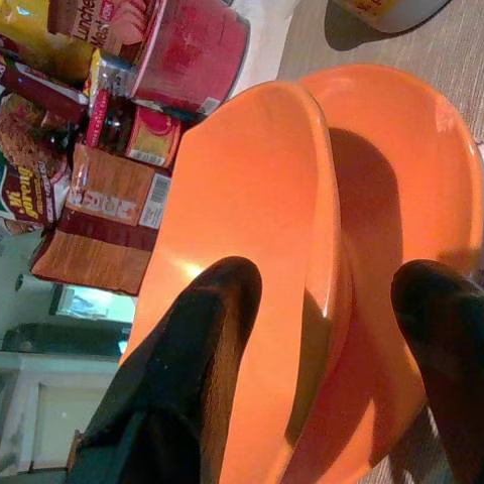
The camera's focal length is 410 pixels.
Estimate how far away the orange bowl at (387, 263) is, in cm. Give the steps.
Physical span: about 14.3 cm
Opposite edges: (379, 461), (395, 70)
Span in pixels = sqrt((395 - 379)^2 + (461 - 70)^2) = 391 px
Distance from the camera = focal length * physical span / span in pixels = 410 * 14.3 / 391 = 15.0 cm
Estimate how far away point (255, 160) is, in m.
0.200
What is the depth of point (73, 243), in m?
0.445
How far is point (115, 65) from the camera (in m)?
0.418
